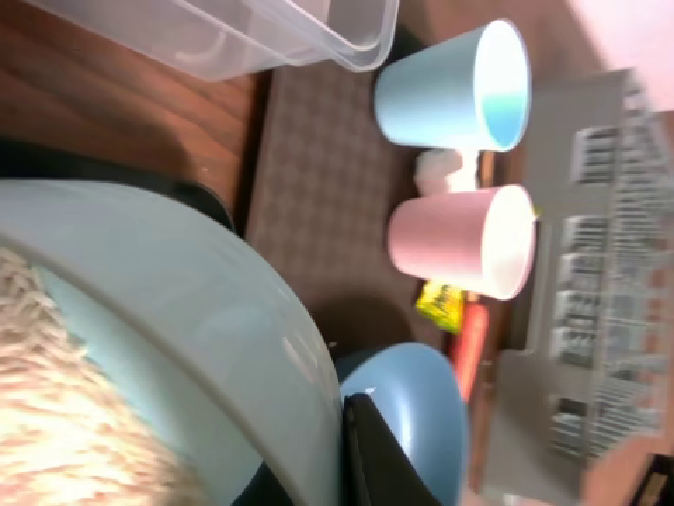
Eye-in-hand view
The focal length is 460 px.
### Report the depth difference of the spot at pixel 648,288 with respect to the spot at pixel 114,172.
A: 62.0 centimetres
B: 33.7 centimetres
A: 62.0 centimetres

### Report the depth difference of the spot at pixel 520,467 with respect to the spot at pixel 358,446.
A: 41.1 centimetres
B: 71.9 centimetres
A: 41.1 centimetres

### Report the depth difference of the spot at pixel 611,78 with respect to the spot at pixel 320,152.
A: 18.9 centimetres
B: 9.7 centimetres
A: 18.9 centimetres

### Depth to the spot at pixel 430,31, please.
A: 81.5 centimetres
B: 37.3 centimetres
B: 37.3 centimetres

